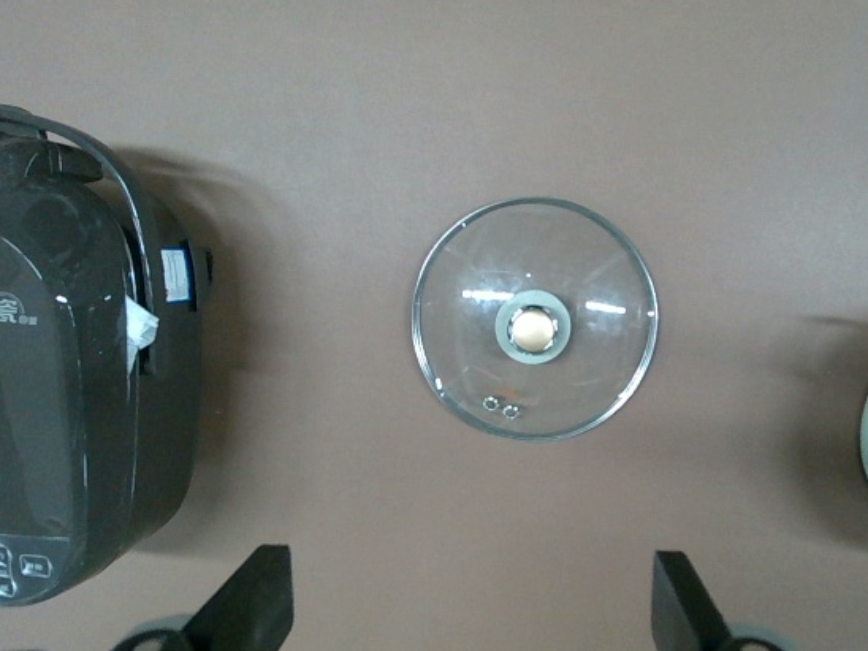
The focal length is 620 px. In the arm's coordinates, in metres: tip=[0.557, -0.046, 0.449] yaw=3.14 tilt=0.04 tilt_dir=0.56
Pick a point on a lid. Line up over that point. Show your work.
Lid: pixel (536, 301)
Spot straight below the gripper: (519, 364)
Offset right in the image ≈ 0.018 m
Offset up in the image ≈ 0.063 m
Image right, in the arm's axes = (cos(yaw), sin(yaw)) = (cos(3.14), sin(3.14)) = (-1.000, 0.002)
Image up, in the arm's axes = (-sin(yaw), cos(yaw)) = (-0.002, -1.000)
Move = offset right * image right + offset up * image up = 0.018 * (-1.000, 0.002) + 0.063 * (-0.002, -1.000) = (-0.018, -0.063) m
Target = tip + move = (0.557, -0.046) + (-0.018, -0.063) = (0.539, -0.109) m
Distance to move = sqrt((-0.018)^2 + (-0.063)^2) = 0.066 m
Lined up to begin with (within 0.02 m)? 0.066 >= 0.02, so no
